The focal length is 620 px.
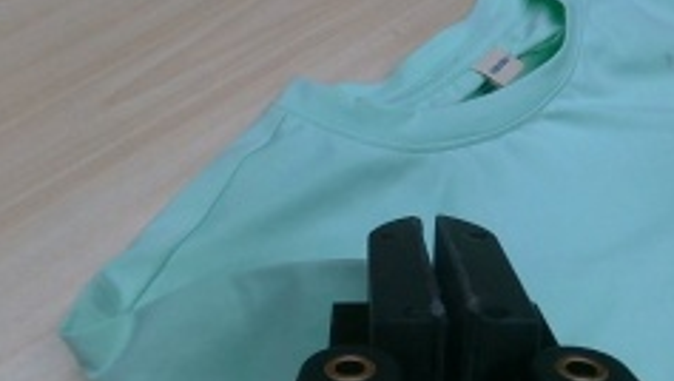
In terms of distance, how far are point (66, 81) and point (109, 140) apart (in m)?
0.03

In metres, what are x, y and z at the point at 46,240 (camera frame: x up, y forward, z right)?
(-0.014, 0.179, -0.082)

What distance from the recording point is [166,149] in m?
0.20

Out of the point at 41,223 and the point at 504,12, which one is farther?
the point at 504,12

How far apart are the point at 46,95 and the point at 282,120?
0.08m

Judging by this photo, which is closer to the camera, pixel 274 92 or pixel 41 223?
pixel 41 223

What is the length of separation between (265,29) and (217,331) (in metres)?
0.12

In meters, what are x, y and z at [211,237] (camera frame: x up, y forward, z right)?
(-0.014, 0.182, -0.036)

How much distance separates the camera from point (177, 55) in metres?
0.22

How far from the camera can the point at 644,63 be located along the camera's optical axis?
242 millimetres

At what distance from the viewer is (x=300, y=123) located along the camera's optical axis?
0.20 m

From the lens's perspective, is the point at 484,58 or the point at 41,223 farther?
the point at 484,58

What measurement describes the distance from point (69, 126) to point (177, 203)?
0.05 m

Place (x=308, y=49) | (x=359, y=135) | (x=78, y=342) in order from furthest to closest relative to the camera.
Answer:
(x=308, y=49) → (x=359, y=135) → (x=78, y=342)

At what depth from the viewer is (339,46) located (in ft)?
0.76

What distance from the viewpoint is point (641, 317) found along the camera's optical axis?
182 mm

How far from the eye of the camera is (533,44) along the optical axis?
9.43 inches

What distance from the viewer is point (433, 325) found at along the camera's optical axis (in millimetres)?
77

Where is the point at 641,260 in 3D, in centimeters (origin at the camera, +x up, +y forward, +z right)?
(-2.2, 19.3, 9.8)

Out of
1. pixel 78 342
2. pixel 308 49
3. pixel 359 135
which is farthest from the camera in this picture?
pixel 308 49

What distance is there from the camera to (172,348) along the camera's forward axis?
0.540 feet

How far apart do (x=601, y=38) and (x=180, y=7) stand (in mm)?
164

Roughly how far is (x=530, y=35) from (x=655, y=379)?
0.449 ft
